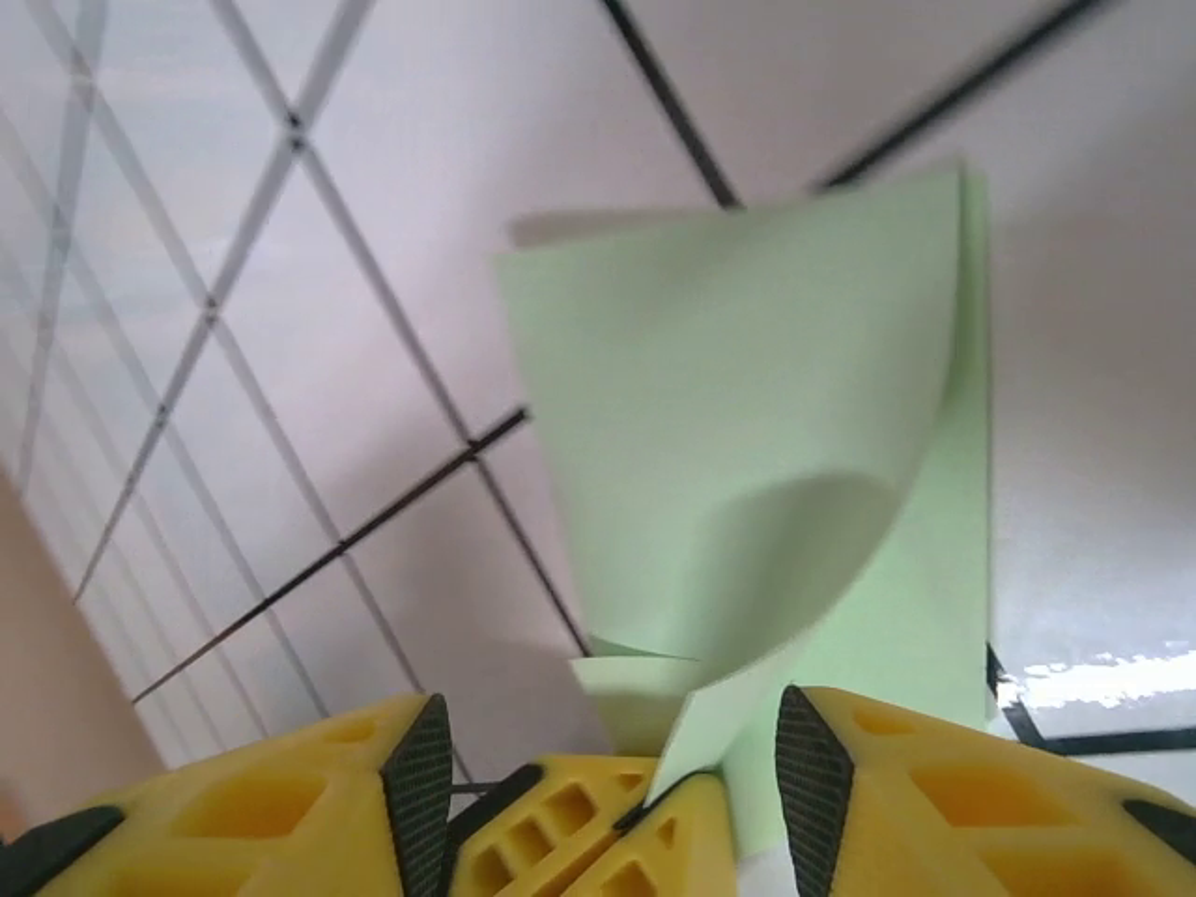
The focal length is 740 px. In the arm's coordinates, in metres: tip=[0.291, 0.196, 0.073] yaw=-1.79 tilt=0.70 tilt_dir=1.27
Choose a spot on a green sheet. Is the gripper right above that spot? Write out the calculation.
Green sheet: pixel (757, 384)
Spot straight below the gripper: (832, 530)
Gap right in the picture ~ -0.017 m
Gap up in the picture ~ 0.026 m
Picture right, in the arm's axes = (cos(yaw), sin(yaw)) = (cos(-1.79), sin(-1.79)) = (-0.217, -0.976)
Picture up, in the arm's axes = (-sin(yaw), cos(yaw)) = (0.976, -0.217)
Move = gap right * picture right + gap up * picture up = -0.017 * (-0.217, -0.976) + 0.026 * (0.976, -0.217) = (0.029, 0.011) m
Target = tip + move = (0.291, 0.196) + (0.029, 0.011) = (0.320, 0.207) m
Length of the move = sqrt(0.029**2 + 0.011**2) = 0.031 m
Lined up (within 0.02 m)? 0.031 >= 0.02, so no
